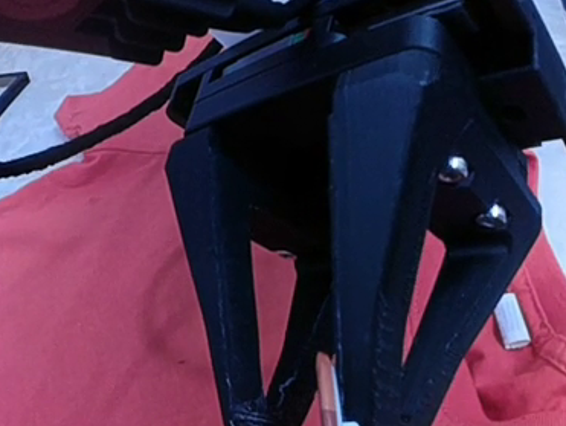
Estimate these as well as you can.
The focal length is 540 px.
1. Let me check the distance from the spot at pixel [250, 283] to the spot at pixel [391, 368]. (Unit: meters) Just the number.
0.038
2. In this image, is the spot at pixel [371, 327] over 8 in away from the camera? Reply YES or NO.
NO
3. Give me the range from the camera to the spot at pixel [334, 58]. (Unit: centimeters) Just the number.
10.3
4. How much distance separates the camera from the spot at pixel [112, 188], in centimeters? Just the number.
30.6
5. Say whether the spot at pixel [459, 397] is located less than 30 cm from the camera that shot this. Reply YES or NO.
YES
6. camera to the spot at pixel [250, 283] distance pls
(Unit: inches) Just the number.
4.5
